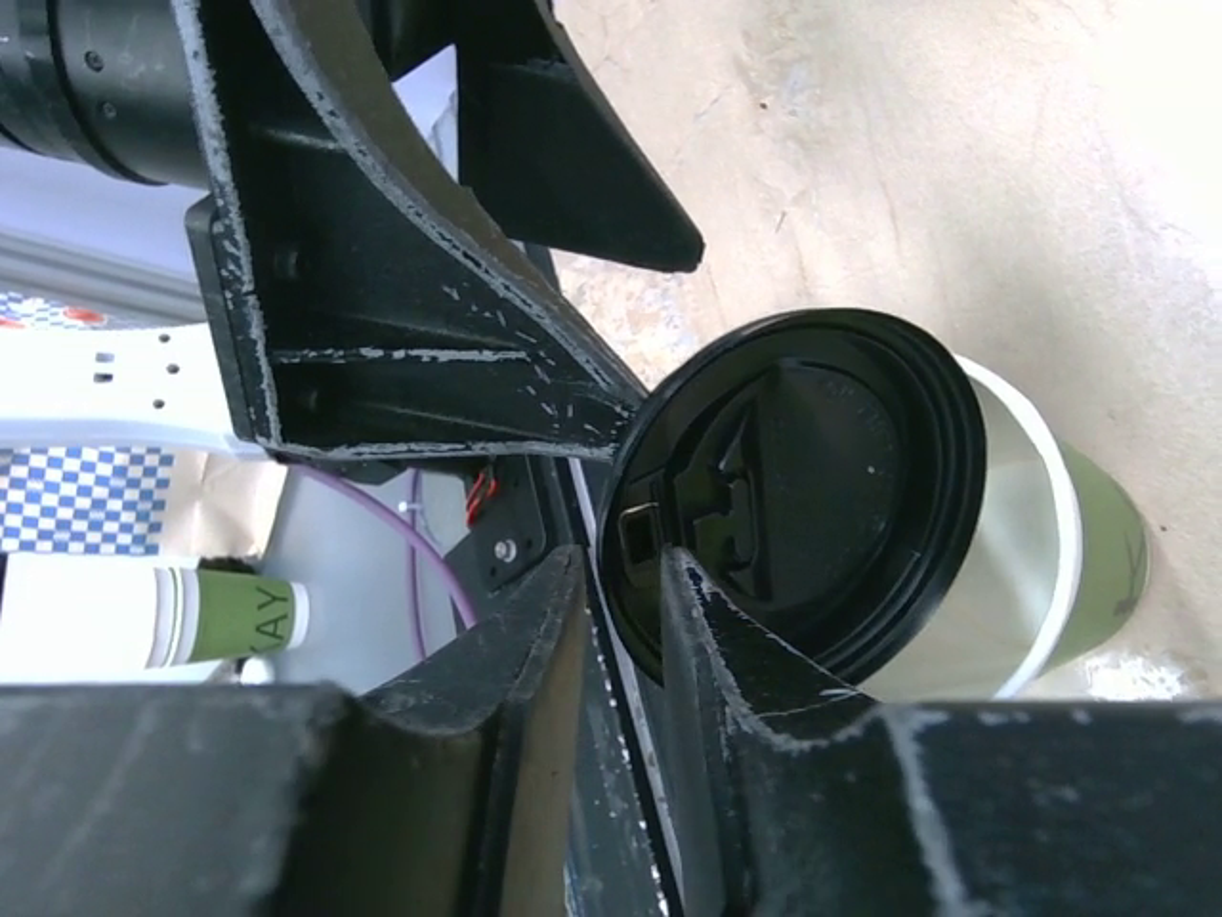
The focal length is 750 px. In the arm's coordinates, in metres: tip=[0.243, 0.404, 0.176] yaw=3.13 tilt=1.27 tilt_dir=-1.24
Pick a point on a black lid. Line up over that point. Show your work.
Black lid: at (802, 480)
Where the gripper would land: (619, 560)
Gap right in the picture: about 0.023 m
Gap up in the picture: about 0.017 m
Picture right, in the arm's axes = (cos(yaw), sin(yaw)) = (cos(3.13), sin(3.13)) = (-1.000, 0.012)
Picture up, in the arm's axes = (-sin(yaw), cos(yaw)) = (-0.012, -1.000)
Move = gap right * picture right + gap up * picture up = 0.023 * (-1.000, 0.012) + 0.017 * (-0.012, -1.000) = (-0.023, -0.017) m
Goal = tip + move = (0.243, 0.404) + (-0.023, -0.017) = (0.220, 0.387) m
Length of the move = sqrt((-0.023)^2 + (-0.017)^2) = 0.029 m
Lined up to begin with (within 0.02 m)? 0.029 >= 0.02, so no
